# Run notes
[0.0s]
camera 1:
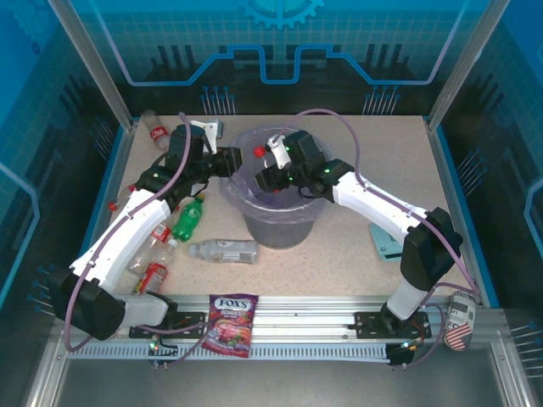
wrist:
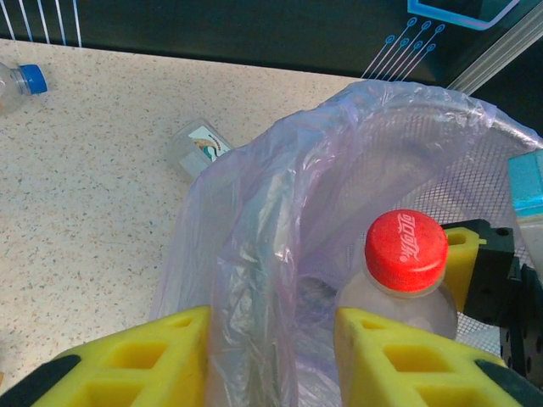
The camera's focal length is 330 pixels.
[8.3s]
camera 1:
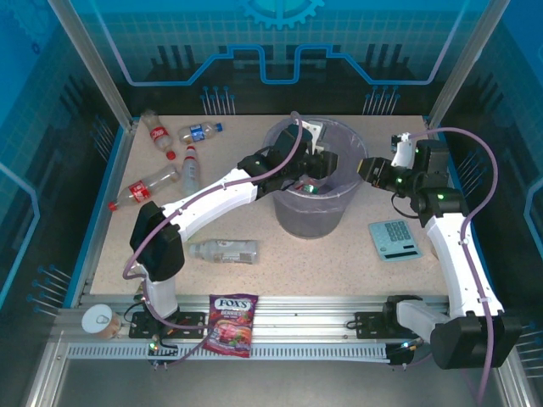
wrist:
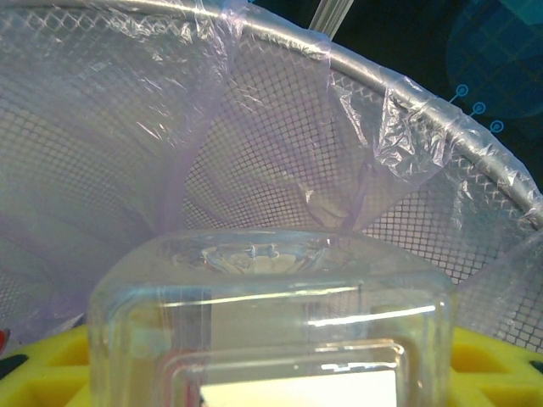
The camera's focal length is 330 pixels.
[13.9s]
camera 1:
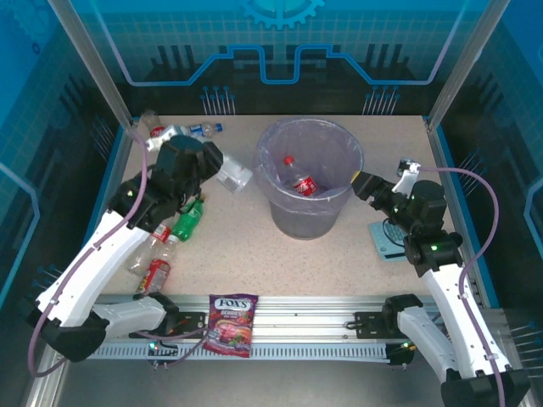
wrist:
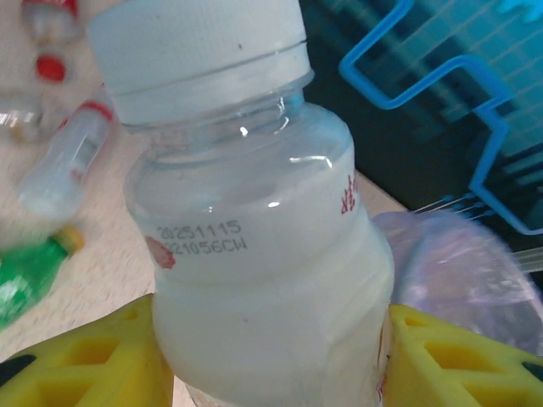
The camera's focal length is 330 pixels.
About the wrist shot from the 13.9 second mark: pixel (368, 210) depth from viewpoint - 68.8 cm
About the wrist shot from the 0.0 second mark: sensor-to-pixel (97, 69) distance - 43.9 cm
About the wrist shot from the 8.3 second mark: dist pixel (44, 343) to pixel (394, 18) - 62.1 cm
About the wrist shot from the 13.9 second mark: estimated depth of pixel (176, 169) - 6.2 cm
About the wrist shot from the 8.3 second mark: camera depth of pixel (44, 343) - 6.8 cm
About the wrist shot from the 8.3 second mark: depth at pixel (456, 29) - 47.0 cm
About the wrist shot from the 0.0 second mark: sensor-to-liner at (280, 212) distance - 9.7 cm
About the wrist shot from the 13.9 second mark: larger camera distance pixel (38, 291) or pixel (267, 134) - pixel (38, 291)
